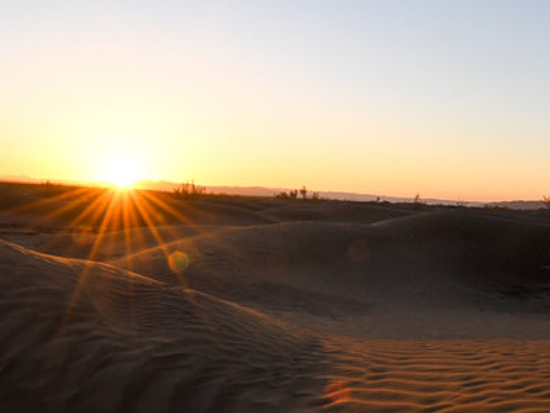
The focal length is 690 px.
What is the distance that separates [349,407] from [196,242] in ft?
34.2

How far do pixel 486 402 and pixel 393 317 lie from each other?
6.06 m

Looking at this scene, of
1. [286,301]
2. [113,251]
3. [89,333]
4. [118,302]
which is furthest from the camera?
[113,251]

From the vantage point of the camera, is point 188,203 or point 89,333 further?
point 188,203

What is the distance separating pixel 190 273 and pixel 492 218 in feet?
30.9

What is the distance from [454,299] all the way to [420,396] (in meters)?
8.69

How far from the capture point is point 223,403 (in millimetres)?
4901

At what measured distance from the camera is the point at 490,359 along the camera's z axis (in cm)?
617

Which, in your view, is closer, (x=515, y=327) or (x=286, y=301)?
(x=515, y=327)

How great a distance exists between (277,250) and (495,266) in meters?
5.13

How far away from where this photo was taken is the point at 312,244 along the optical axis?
51.8ft

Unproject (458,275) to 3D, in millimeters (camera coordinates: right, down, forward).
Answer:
(4027, 1585, 15348)

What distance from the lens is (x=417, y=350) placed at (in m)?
7.00

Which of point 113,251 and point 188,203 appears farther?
point 188,203

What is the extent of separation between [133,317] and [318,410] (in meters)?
2.38

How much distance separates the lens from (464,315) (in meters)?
10.9

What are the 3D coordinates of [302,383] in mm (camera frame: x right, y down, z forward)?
(218, 1445, 5448)

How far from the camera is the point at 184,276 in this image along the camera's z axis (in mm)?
12085

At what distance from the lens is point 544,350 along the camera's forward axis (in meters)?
6.61

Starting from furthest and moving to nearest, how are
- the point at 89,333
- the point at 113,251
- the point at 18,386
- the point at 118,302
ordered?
the point at 113,251, the point at 118,302, the point at 89,333, the point at 18,386

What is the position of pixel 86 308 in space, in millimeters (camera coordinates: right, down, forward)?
(-1749, 960, 6186)

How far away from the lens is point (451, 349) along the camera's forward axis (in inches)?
275

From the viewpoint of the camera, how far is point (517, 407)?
426 centimetres
